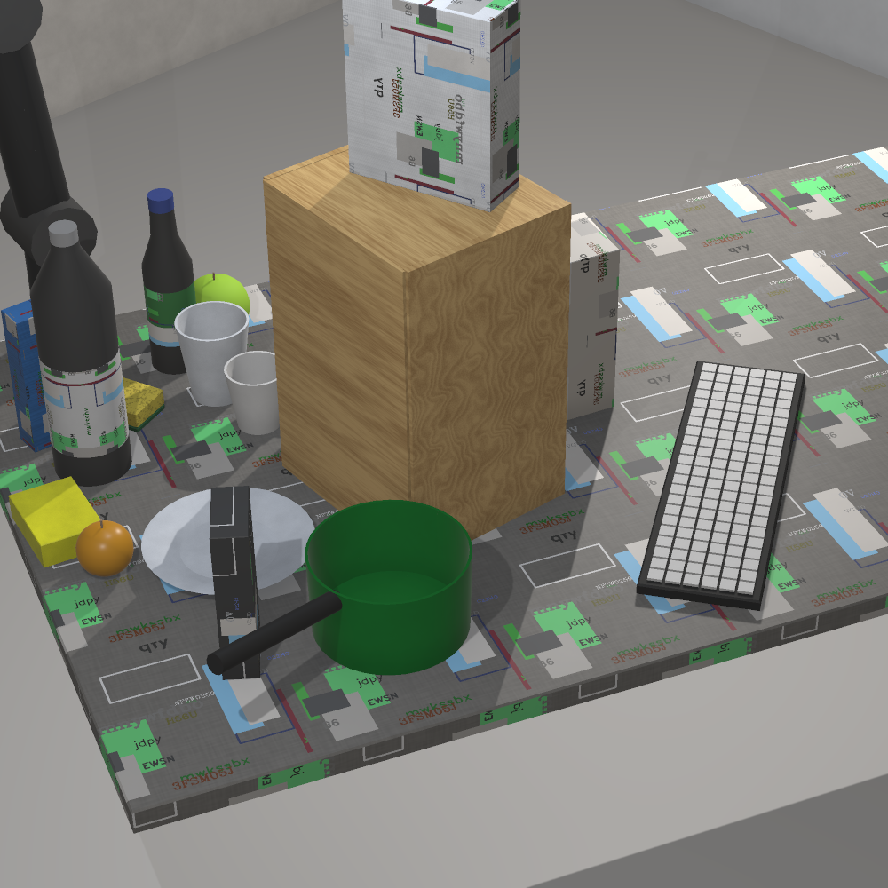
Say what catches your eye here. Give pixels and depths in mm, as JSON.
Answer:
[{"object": "box", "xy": [52, 519], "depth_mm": 2410}]

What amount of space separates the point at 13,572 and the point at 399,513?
1.671 m

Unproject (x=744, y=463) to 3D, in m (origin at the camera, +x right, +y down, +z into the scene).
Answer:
(0.338, 0.021, 2.505)

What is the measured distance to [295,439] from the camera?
2.484 metres

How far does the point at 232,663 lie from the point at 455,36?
641 mm

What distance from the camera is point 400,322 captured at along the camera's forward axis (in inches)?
86.86

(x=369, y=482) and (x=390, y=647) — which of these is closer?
(x=390, y=647)

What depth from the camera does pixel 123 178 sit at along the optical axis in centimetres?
496.8

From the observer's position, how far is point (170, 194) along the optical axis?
2577 millimetres

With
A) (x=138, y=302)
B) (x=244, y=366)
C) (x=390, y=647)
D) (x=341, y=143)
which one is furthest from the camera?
(x=341, y=143)

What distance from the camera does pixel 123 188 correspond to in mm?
4929

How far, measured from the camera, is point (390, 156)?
2288 mm

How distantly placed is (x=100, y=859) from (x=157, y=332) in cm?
99.5

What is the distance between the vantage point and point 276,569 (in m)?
2.366

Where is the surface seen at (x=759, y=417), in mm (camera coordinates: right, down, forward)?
(364, -30, 2571)

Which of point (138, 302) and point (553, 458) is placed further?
point (138, 302)

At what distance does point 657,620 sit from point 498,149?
511 millimetres

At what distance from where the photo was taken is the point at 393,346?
223.4cm
